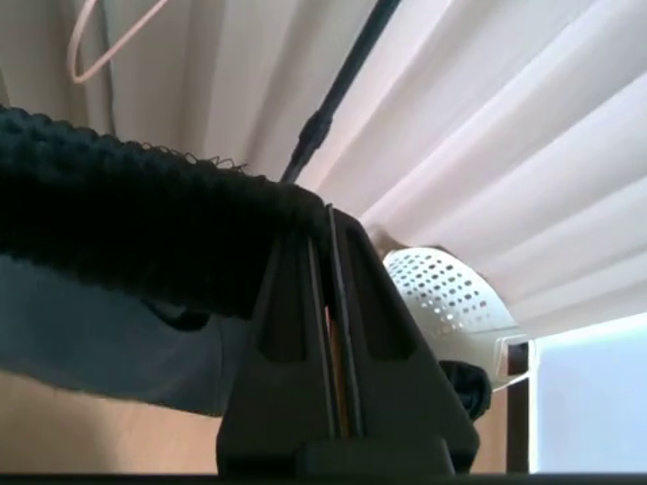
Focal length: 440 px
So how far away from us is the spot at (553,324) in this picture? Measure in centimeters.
That's 137.3 centimeters.
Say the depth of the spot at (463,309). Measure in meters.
Looks like 1.333 meters.
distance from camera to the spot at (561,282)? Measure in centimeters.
I'd say 116.2 centimeters.
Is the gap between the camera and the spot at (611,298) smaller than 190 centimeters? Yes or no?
Yes.
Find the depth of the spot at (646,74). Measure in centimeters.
It's roughly 62.5 centimeters from the lens.
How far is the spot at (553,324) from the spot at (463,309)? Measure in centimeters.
Just about 28.6 centimeters.
